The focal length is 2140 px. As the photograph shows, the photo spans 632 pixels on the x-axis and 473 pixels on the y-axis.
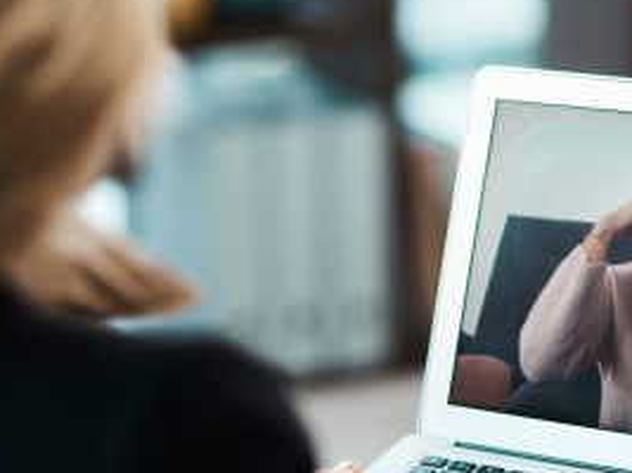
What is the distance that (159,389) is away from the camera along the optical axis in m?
0.98

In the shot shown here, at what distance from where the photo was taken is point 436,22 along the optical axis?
373cm

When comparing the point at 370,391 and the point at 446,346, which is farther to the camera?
the point at 370,391

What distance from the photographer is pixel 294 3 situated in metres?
3.28

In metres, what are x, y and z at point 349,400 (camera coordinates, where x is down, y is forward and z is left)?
(0.26, 3.35, -0.05)

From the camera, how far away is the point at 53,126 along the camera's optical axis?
3.17 ft

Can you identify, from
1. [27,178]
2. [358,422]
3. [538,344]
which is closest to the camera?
[27,178]

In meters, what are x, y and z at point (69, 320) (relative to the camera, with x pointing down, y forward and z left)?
(0.04, 1.01, 0.12)

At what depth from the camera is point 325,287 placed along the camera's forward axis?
336 cm

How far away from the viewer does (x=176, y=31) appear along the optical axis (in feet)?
10.4

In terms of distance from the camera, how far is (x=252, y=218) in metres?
3.28

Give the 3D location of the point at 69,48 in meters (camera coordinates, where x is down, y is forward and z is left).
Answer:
(-0.08, 0.96, 0.11)

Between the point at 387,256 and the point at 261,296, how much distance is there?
21cm

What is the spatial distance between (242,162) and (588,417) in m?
1.83

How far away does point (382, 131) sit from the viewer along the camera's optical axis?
329 cm

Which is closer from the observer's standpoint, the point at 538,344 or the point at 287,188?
the point at 538,344

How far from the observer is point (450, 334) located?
1.51 metres

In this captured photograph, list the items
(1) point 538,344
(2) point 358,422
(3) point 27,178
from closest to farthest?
(3) point 27,178 → (1) point 538,344 → (2) point 358,422

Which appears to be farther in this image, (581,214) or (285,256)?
(285,256)

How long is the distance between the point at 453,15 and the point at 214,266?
2.41 ft

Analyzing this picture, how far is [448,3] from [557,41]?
395 millimetres

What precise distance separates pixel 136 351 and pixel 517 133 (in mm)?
581

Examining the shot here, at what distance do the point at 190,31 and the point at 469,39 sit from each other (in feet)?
2.33
